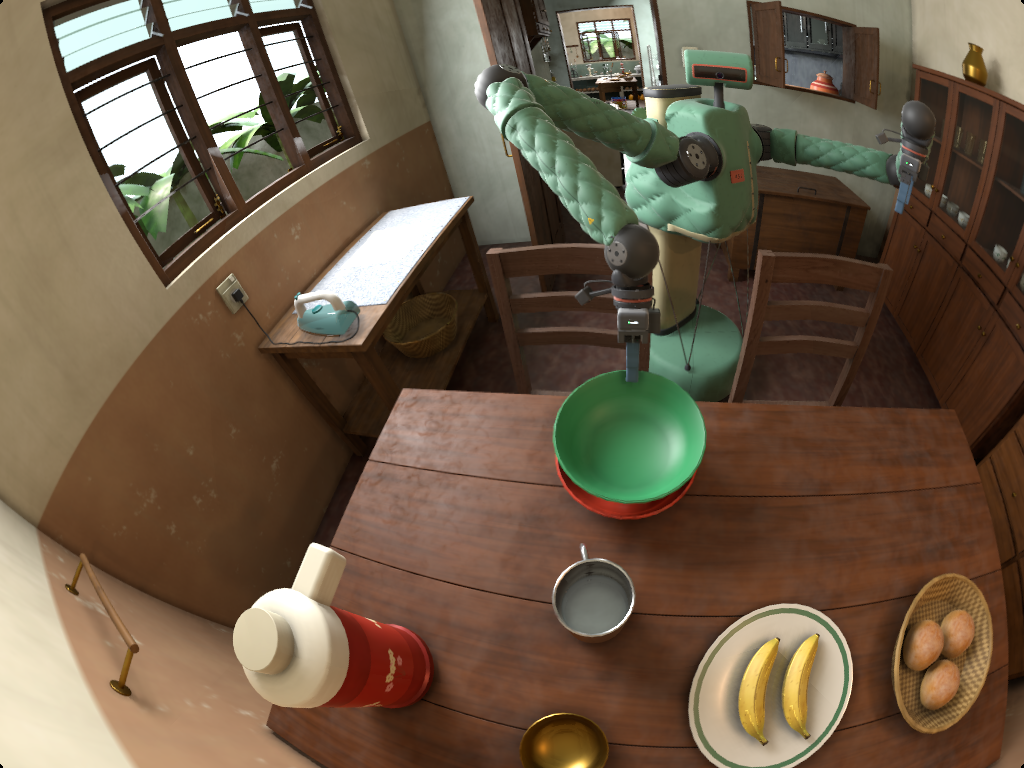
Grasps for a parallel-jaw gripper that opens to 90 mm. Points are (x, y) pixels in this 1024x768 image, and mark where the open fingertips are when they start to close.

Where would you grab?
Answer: [[724, 701], [774, 673]]

